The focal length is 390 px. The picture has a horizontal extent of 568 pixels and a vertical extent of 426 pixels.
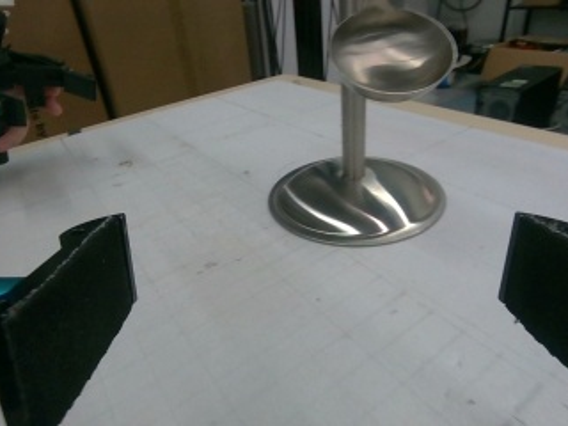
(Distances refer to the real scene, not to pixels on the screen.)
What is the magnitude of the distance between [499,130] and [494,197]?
156mm

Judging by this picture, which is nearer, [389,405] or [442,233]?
[389,405]

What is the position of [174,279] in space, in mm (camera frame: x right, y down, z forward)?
(-75, 46, 263)

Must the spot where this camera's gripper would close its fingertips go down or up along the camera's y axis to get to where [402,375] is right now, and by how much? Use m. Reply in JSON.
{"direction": "down", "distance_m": 0.072}

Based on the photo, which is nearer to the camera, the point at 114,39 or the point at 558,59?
the point at 114,39

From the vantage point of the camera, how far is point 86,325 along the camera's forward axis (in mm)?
71

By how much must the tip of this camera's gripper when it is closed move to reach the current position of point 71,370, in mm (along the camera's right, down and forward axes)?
(-43, 21, -47)

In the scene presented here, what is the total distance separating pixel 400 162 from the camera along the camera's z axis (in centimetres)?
38.0

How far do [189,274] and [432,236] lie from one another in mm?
172

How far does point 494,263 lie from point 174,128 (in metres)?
0.438

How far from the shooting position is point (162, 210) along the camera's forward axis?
0.346 m

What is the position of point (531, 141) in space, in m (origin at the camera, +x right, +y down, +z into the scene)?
(0.250, -0.073, 0.394)

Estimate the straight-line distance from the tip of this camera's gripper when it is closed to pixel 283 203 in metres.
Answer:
0.215

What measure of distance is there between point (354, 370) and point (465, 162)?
25.6 cm

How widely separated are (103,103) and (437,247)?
186.8 centimetres

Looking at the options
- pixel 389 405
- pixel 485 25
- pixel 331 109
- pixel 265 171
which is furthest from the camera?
pixel 485 25

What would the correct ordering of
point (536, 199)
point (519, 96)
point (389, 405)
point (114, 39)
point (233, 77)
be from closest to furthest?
1. point (389, 405)
2. point (536, 199)
3. point (519, 96)
4. point (114, 39)
5. point (233, 77)

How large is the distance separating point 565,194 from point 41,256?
16.36 inches

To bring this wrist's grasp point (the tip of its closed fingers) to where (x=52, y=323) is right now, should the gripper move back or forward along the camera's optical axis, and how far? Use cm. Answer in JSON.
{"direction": "back", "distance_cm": 5.1}

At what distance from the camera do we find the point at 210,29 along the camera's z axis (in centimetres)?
188.2

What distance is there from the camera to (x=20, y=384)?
0.054 m

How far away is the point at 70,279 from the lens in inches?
2.64

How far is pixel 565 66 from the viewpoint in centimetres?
203.7

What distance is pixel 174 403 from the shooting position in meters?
0.184

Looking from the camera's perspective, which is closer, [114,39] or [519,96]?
[519,96]

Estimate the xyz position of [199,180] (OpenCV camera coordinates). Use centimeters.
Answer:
(-8.6, -3.3, 39.1)

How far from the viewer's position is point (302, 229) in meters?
0.293
